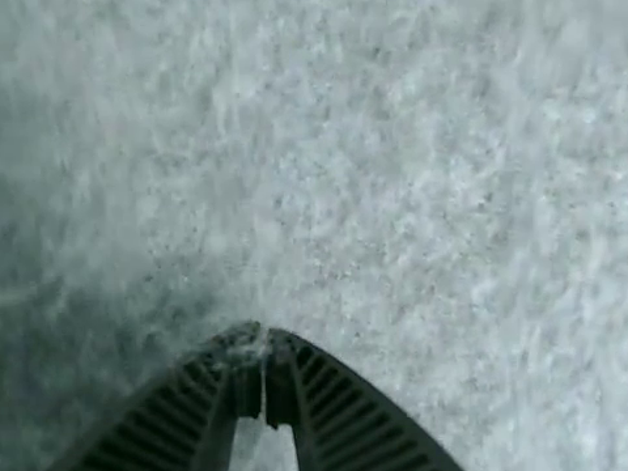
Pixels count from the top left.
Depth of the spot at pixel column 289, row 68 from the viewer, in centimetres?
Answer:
14.6 centimetres
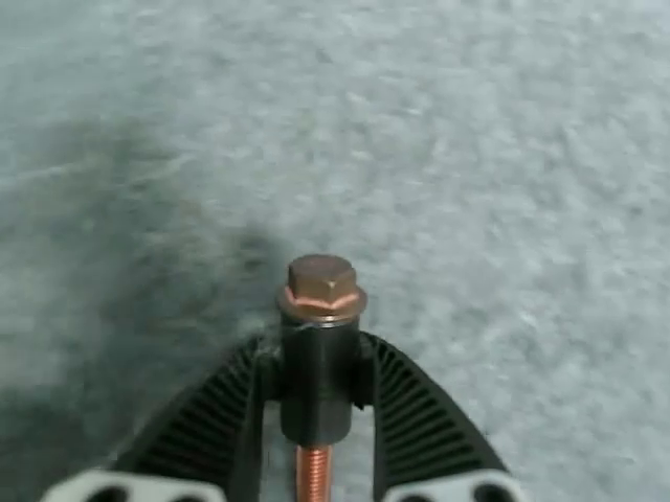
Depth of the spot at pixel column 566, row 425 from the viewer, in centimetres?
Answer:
15.1 centimetres
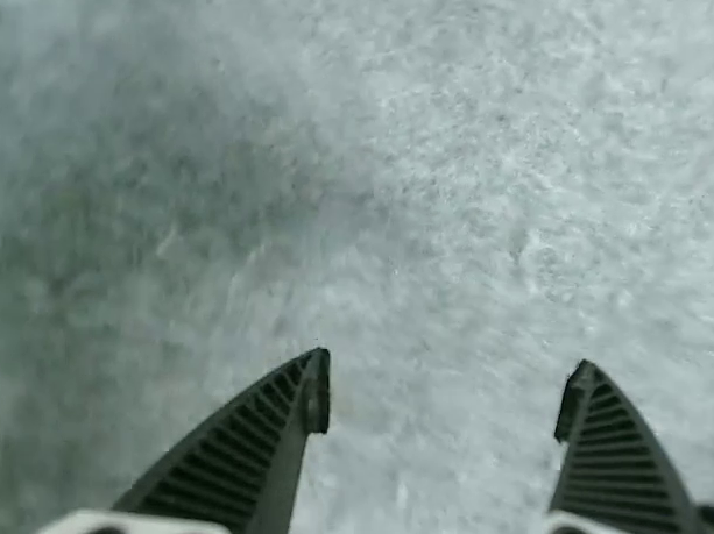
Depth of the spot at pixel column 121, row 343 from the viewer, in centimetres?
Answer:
17.8 centimetres
